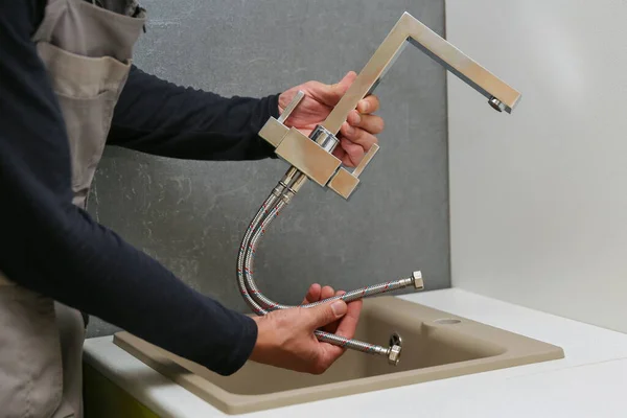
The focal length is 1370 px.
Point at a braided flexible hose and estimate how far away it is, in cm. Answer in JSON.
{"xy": [271, 305], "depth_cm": 184.9}
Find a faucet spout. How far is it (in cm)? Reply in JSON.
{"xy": [437, 53], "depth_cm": 179.0}
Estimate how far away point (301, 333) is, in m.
1.670
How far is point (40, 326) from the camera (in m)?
1.573
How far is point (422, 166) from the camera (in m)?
2.193
